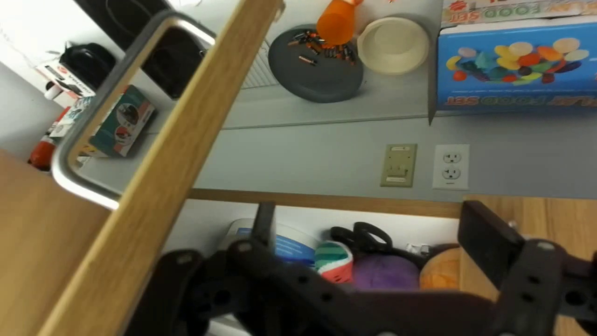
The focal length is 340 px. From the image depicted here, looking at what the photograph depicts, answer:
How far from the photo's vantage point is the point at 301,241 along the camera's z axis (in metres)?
0.457

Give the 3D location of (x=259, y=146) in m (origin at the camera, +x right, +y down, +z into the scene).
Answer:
(-0.122, -0.066, 1.035)

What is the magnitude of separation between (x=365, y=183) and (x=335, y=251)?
0.395 meters

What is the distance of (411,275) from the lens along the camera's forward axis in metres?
0.427

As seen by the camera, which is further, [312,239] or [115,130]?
[115,130]

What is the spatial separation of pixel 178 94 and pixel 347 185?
77.4 centimetres

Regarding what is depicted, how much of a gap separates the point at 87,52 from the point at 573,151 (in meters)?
1.426

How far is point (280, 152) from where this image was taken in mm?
984

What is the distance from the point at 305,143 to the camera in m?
0.957

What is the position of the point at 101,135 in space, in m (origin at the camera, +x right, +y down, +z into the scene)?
(-0.691, -0.116, 1.193)

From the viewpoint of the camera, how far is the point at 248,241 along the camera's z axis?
0.118 m

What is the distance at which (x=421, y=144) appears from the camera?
2.618 ft

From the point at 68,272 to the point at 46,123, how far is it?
1535 mm

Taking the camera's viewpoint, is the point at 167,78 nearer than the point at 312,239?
No

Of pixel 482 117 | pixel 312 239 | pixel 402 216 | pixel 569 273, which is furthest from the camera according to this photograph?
pixel 482 117

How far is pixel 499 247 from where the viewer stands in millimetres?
128

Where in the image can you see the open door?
(172, 163)

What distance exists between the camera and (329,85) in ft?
3.118
